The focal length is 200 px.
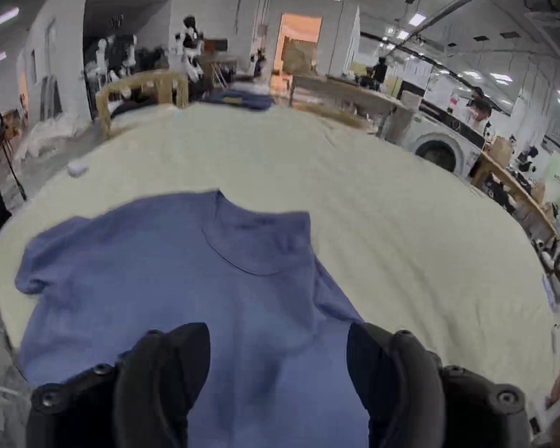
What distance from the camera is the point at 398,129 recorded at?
3.892ft

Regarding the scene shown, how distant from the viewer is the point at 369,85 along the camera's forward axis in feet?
6.502

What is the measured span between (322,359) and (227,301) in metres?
0.109

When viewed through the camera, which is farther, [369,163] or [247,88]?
[247,88]

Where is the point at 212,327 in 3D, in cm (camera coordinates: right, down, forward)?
(-6.3, 9.6, 16.8)

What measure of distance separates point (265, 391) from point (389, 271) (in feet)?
0.740

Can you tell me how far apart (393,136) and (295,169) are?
4.110ft

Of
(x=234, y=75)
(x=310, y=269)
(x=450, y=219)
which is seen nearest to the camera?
(x=310, y=269)

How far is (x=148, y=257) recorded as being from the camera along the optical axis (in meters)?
0.205

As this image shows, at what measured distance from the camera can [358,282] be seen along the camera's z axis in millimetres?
242

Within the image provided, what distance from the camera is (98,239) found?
0.203 m

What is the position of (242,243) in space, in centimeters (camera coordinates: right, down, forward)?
(-4.6, 2.4, 24.3)

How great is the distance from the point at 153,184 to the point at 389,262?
0.404 metres

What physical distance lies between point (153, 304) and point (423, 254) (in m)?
0.403

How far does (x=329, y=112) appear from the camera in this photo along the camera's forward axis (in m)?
1.553

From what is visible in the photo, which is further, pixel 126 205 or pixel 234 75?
pixel 234 75

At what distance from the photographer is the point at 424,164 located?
2.336ft

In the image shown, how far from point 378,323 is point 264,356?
14.0 centimetres

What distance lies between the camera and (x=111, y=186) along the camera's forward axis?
0.946 ft

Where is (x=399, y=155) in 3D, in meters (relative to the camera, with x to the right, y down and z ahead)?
(0.467, -0.271, 0.688)

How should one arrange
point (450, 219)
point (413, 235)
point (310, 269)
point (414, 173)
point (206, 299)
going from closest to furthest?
1. point (206, 299)
2. point (310, 269)
3. point (413, 235)
4. point (450, 219)
5. point (414, 173)

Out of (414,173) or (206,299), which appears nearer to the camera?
(206,299)

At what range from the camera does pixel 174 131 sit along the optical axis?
0.469m
